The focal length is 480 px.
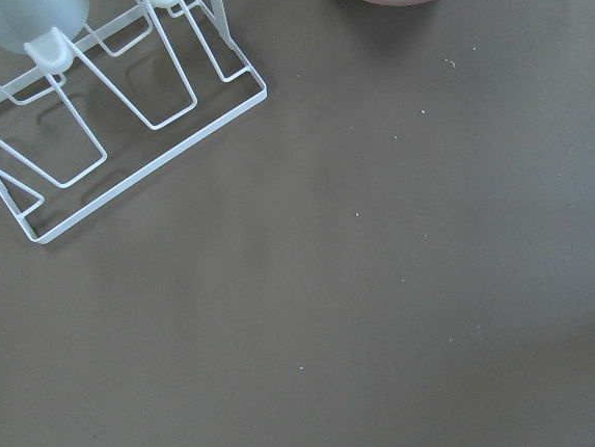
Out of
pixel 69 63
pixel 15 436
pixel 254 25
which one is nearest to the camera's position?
pixel 69 63

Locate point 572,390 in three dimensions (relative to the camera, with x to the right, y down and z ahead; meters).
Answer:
(0.220, 0.133, 0.380)

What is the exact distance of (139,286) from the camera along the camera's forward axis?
0.391 m

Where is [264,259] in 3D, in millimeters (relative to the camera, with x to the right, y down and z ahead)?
(-27, 29, 397)

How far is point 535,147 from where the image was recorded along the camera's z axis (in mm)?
421

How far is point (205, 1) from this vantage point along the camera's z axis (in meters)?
0.442

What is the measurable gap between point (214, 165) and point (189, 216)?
48 millimetres

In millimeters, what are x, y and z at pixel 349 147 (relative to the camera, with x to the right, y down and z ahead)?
(45, -66, 417)

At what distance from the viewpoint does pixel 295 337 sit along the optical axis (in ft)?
1.263

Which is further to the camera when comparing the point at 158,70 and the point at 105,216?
the point at 158,70

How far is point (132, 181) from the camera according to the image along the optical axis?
1.333 ft

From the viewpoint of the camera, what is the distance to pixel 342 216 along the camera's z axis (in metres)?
0.405

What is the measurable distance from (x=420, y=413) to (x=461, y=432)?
35 millimetres

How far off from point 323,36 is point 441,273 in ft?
0.769

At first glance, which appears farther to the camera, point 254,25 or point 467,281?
point 254,25

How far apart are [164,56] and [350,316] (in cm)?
27.7

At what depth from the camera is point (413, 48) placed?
43.7 centimetres

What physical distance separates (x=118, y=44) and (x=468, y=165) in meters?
0.325

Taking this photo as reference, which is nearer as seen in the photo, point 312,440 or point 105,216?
point 312,440

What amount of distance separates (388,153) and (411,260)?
9.4 centimetres

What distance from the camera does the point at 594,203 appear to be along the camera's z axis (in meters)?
0.411

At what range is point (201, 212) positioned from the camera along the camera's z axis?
1.324 ft

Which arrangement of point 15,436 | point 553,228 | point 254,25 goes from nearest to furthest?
point 15,436, point 553,228, point 254,25
